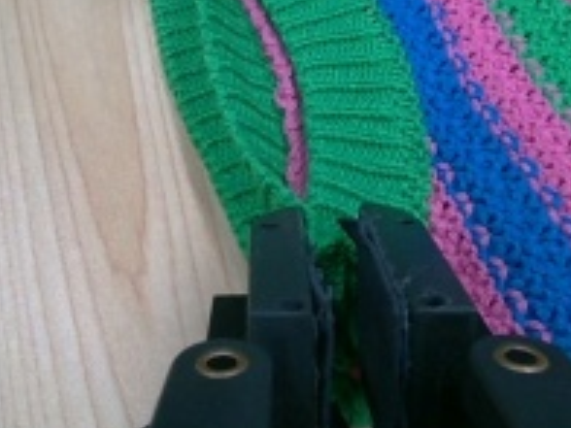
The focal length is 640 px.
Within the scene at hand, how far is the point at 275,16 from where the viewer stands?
0.425 feet

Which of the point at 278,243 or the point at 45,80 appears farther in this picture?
the point at 45,80

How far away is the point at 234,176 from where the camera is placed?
0.352ft

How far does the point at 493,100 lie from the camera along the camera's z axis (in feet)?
0.36

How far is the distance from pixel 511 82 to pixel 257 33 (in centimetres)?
5.0

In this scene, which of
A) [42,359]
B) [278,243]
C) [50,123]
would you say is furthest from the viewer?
[50,123]

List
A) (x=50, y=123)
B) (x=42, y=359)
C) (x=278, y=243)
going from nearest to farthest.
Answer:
1. (x=278, y=243)
2. (x=42, y=359)
3. (x=50, y=123)

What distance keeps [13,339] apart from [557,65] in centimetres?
10.8

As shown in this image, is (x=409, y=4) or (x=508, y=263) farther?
(x=409, y=4)

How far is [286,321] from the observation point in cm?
7.1

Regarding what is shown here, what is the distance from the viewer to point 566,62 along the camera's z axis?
0.11 meters

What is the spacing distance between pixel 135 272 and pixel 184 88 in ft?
0.13

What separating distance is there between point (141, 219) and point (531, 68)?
0.254 feet

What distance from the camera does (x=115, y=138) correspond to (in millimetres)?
130

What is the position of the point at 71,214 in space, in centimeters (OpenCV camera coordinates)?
(-4.1, 0.0, 12.1)

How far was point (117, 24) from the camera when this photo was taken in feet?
0.47

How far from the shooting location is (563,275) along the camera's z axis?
9.3 centimetres

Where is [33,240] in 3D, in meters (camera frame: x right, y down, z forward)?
(-0.047, 0.005, 0.118)

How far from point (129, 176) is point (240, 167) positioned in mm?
31

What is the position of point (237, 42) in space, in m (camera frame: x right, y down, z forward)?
(-0.009, -0.034, 0.124)

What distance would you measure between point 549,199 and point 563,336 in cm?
2.2

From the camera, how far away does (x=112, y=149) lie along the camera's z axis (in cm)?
12.9
